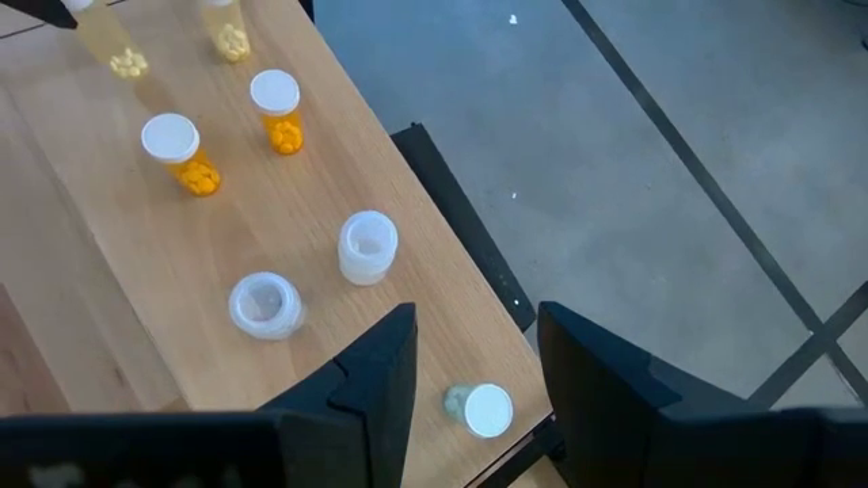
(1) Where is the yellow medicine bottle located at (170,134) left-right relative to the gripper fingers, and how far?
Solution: Relative to the jaws, the side-to-side position of the yellow medicine bottle located at (170,134) is 15.5 centimeters to the left.
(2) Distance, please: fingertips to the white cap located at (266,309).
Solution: The distance from the fingertips to the white cap located at (266,309) is 15.6 centimeters.
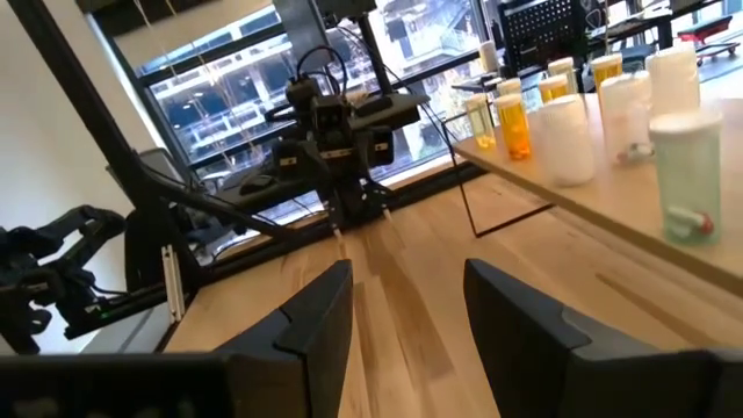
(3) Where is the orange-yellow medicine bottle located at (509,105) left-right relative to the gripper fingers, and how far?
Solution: Relative to the jaws, the side-to-side position of the orange-yellow medicine bottle located at (509,105) is 12.6 centimeters to the right.
